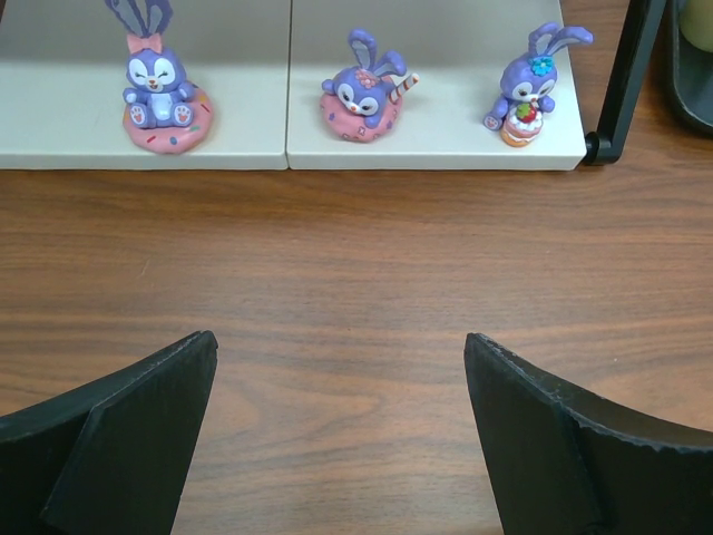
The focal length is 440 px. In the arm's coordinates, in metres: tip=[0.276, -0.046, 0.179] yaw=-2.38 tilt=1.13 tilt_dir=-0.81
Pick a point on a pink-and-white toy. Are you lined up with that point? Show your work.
Pink-and-white toy: at (169, 110)
Spot straight below the gripper: (345, 372)
Offset right in the picture: about -0.121 m
Offset up in the picture: about 0.170 m
Picture right, in the arm's axes = (cos(yaw), sin(yaw)) = (cos(-2.38), sin(-2.38)) = (-0.724, -0.690)
Picture up, in the arm's axes = (-sin(yaw), cos(yaw)) = (0.690, -0.724)
Move = offset right * picture right + offset up * picture up = -0.121 * (-0.724, -0.690) + 0.170 * (0.690, -0.724) = (0.205, -0.040) m
Goal = tip + move = (0.276, -0.046) + (0.205, -0.040) = (0.481, -0.086) m
Distance to move = sqrt(0.205^2 + (-0.040)^2) = 0.209 m
Lined up (within 0.02 m)? 0.209 >= 0.02, so no
